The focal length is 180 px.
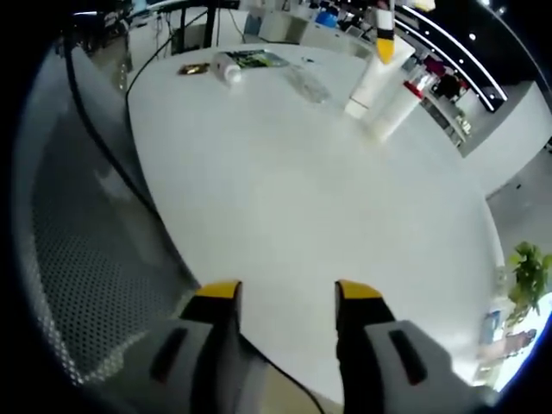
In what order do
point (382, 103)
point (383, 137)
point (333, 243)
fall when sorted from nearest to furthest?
point (333, 243), point (383, 137), point (382, 103)

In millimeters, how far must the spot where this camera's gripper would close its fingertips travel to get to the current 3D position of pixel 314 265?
33

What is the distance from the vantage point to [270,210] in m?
0.17

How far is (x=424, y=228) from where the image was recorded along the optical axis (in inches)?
9.13

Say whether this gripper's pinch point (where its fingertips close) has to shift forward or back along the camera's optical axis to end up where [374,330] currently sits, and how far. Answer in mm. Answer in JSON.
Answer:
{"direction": "back", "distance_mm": 73}

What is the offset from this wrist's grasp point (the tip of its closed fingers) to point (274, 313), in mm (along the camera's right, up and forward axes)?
(-22, -36, 1)

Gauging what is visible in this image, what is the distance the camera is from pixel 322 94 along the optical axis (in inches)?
12.16

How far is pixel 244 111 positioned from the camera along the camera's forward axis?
22.2cm

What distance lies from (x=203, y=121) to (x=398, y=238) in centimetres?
29.2

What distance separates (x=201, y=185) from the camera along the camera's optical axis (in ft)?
0.52

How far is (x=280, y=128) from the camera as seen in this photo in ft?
0.74

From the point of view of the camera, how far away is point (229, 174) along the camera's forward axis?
0.570 feet

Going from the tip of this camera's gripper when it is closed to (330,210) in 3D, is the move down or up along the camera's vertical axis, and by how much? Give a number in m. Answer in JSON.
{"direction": "up", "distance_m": 0.047}

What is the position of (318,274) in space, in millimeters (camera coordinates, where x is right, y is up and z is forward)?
(29, -66, 155)

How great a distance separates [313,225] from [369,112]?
321 millimetres

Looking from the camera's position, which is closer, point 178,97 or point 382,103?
point 178,97

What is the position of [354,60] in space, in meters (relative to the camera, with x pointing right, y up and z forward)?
(0.332, 0.694, 0.638)

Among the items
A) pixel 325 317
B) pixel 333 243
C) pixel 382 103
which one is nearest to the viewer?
pixel 325 317

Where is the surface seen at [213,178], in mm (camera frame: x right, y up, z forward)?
(-72, 24, 167)

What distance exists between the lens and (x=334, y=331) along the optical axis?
13.3 centimetres

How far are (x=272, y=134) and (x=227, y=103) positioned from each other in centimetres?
9.1

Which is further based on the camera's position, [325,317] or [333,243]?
[333,243]

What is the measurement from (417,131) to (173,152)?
0.61 meters

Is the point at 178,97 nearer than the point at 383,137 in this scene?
Yes

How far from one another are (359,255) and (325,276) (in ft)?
0.15

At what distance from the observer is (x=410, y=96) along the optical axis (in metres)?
0.19

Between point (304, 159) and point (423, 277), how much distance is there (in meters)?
0.24
